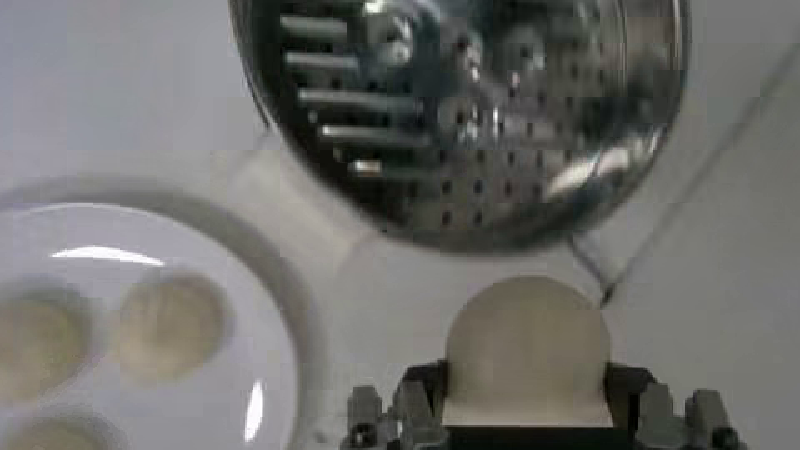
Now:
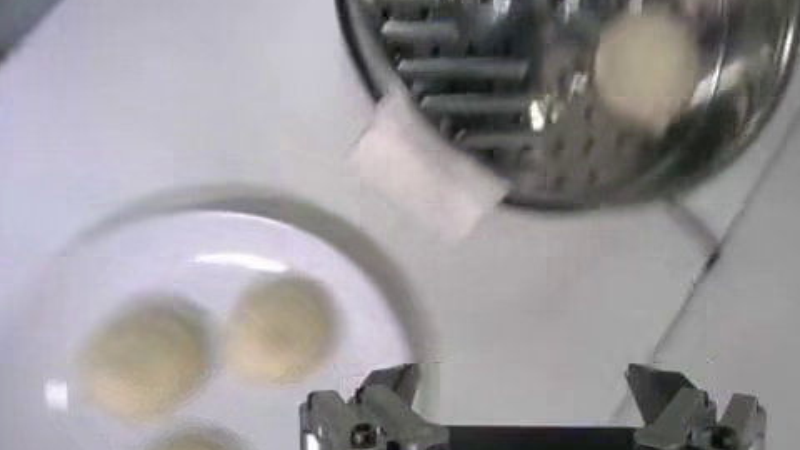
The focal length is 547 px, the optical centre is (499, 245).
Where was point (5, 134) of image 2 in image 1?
out of view
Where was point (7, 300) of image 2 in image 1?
out of view
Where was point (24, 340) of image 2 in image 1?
out of view
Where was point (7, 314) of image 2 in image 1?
out of view
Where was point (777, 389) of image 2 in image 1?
out of view
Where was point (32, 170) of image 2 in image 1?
out of view
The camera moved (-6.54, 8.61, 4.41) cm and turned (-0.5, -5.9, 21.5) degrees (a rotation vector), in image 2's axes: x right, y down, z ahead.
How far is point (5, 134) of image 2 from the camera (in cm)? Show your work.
Match in image 1: out of view, so can't triangulate
Depth ≈ 39.8 cm
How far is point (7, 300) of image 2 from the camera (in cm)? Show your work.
Match in image 1: out of view, so can't triangulate
Depth ≈ 39.7 cm
